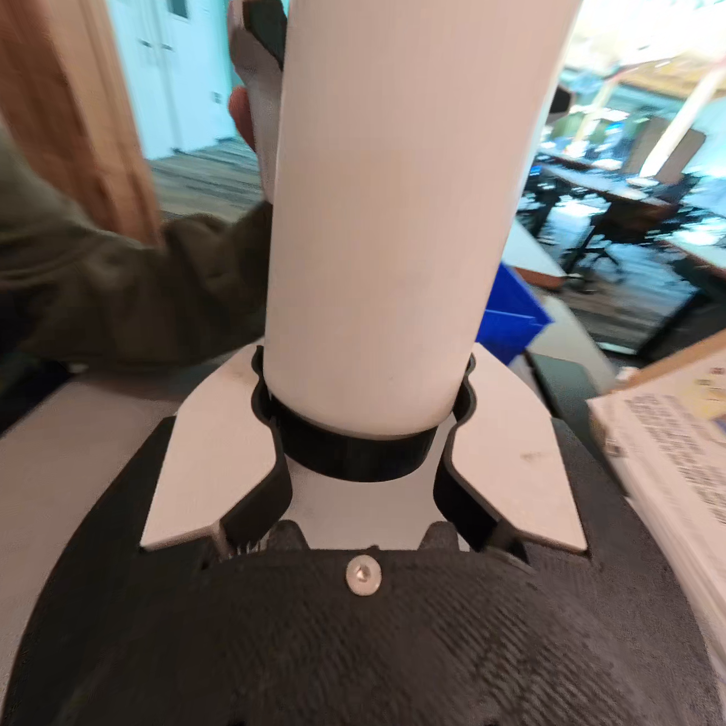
Which sits further from the lens, point (232, 129) or point (613, 627)? Answer: Farther: point (232, 129)
Which is nearest the camera out of point (8, 93) and point (440, 406)? Answer: Point (440, 406), it seems.
depth from camera for point (667, 345) Answer: I'd estimate 2044 mm.
Would point (545, 430) be more than 100 mm from the camera in this shot? Answer: nope
Camera-to-point (593, 134) range? Answer: Approximately 4562 mm.
Using depth, how far is point (232, 129) from point (667, 345)? Answer: About 6082 mm, straight-line.
